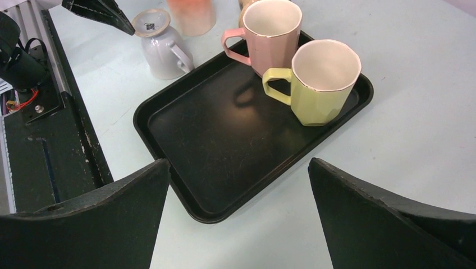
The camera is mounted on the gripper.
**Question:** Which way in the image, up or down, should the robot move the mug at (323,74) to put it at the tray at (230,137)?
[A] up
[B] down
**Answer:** [B] down

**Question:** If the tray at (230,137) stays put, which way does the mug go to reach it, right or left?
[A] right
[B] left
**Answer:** [B] left

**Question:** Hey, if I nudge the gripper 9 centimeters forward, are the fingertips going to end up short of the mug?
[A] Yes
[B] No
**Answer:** [A] Yes

